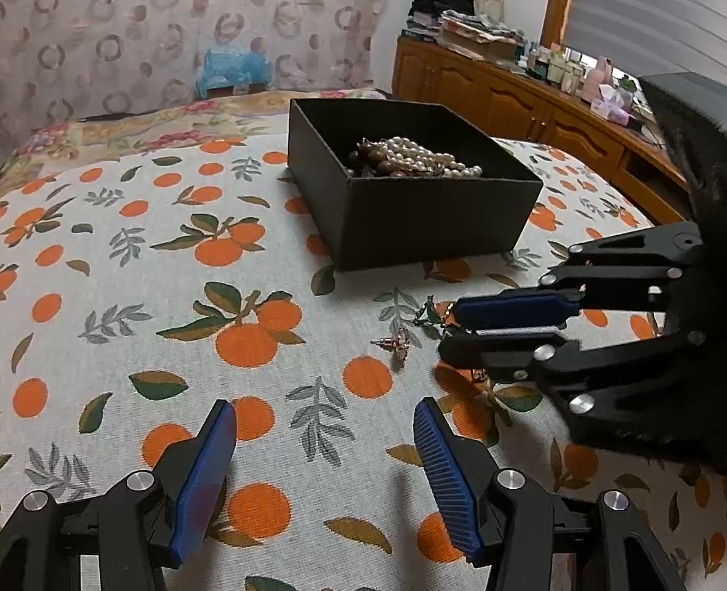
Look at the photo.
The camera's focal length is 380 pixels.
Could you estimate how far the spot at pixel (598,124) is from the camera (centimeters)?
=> 107.2 centimeters
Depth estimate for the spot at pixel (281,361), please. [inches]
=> 6.2 inches
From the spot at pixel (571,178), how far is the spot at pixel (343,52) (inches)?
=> 75.4 inches
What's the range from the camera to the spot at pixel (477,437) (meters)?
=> 0.147 meters
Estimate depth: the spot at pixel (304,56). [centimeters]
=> 176.6 centimeters
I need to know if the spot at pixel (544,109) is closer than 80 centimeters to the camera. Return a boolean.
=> False
